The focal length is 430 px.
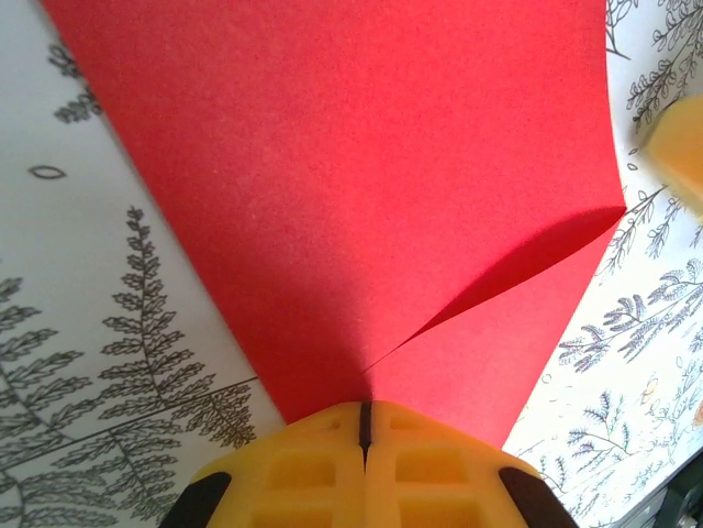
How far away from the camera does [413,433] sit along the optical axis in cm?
7.5

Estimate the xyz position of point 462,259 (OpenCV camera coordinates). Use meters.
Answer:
(0.023, -0.001, 0.091)

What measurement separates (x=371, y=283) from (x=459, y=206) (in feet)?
0.078

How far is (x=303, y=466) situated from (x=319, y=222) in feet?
0.135

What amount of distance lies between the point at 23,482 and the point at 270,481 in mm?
35

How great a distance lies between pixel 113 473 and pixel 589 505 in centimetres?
21.9

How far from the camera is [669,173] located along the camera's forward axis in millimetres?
101

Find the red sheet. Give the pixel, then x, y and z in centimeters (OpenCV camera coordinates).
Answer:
[363,187], at (0.1, -1.3, 7.2)

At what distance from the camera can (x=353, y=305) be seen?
0.080m

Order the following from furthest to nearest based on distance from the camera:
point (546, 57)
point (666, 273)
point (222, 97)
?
point (666, 273), point (546, 57), point (222, 97)

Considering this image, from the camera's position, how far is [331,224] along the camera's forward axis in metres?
0.072

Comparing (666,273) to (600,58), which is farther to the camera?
(666,273)

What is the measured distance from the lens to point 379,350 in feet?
0.289

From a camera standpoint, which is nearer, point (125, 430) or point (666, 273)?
point (125, 430)

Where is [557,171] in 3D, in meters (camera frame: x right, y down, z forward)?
(0.046, -0.021, 0.098)

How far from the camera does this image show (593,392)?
0.156 m

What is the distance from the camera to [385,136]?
71 mm

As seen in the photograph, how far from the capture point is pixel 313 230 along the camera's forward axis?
70mm
